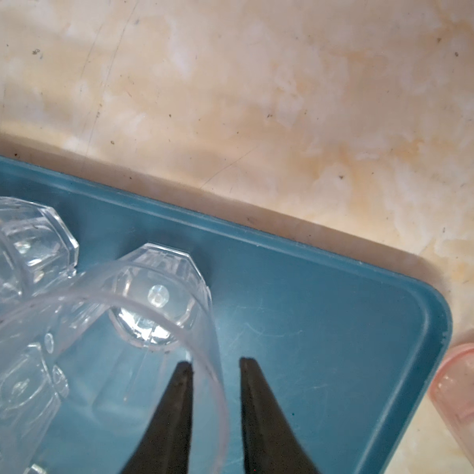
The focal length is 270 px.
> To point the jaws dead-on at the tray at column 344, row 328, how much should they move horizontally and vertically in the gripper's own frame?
right by 0.085 meters, then down by 0.042 meters
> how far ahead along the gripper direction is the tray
about 0.068 meters
